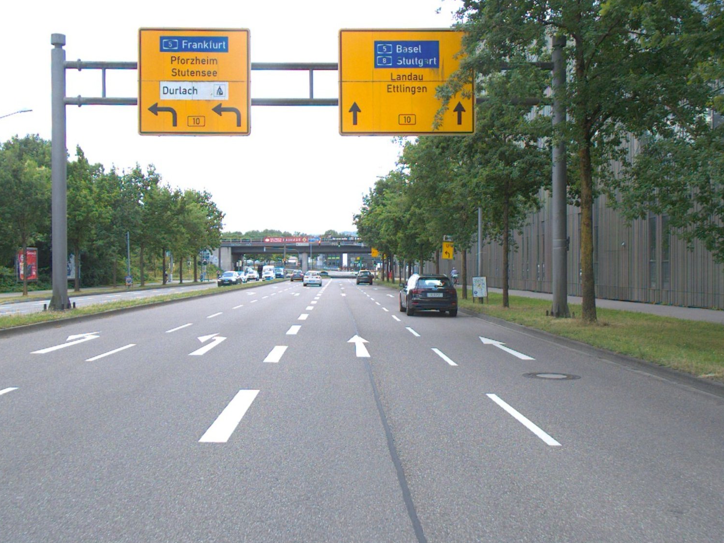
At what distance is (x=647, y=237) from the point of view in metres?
33.5

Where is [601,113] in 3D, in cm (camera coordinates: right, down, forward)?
(575, -361, 1890)

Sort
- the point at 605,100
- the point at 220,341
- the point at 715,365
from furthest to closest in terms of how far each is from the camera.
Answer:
the point at 605,100
the point at 220,341
the point at 715,365

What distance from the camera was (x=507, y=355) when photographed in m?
14.6

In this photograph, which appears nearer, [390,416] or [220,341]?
[390,416]

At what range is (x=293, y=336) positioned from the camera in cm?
1829

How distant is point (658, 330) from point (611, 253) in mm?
20816

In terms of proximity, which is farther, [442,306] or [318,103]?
[442,306]

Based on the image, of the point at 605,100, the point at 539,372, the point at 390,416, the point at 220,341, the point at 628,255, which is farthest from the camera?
the point at 628,255

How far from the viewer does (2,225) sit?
4926 centimetres

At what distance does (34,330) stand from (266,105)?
29.4 ft

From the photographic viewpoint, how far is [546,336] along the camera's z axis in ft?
61.5

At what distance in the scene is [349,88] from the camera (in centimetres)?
2281

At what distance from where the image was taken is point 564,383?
36.0 ft

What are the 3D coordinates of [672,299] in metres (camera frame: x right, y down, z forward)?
(12.26, 1.05, 31.11)

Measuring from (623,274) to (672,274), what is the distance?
5.41m

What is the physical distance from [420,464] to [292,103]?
1792 centimetres

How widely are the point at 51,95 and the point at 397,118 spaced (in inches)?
393

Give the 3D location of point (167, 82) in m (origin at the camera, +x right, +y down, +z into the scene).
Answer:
(-5.60, -5.21, 22.62)

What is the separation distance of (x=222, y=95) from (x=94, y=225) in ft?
160

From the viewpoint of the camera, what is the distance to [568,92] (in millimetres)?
18846

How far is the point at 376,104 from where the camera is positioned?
22.8m

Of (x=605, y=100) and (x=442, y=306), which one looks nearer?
(x=605, y=100)
